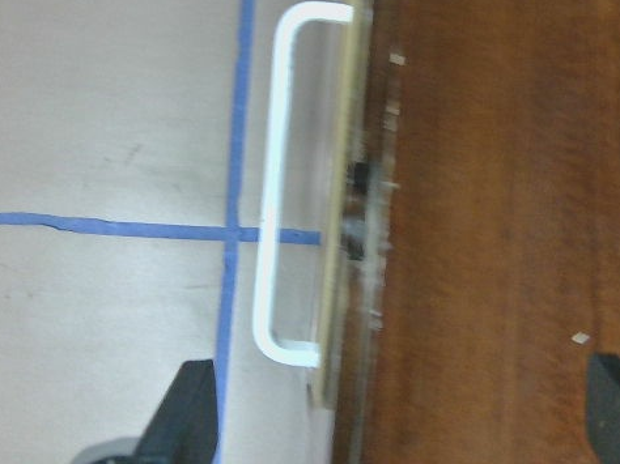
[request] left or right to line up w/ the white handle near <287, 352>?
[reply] Left
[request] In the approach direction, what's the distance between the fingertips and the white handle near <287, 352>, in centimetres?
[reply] 14.6 cm
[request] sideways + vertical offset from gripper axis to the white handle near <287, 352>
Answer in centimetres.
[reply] Left 4.6 cm; down 6.2 cm
